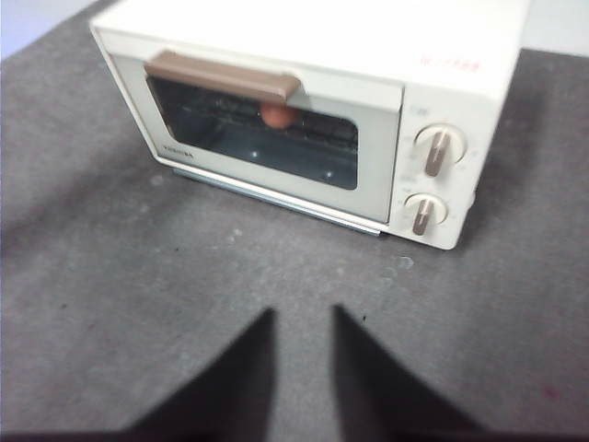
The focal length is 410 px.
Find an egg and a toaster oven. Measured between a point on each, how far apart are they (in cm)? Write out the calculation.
Egg: at (277, 115), depth ~ 41.5 cm
Toaster oven: at (348, 114), depth ~ 32.9 cm
Offset across the image ~ 6.5 cm
Depth offset = 41.5 - 32.9 = 8.6 cm
Straight-line distance = sqrt(offset across the image**2 + depth offset**2) = sqrt(6.5**2 + 8.6**2) = 10.8 cm
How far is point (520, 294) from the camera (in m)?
0.392
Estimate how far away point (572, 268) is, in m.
0.405
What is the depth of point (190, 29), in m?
0.348
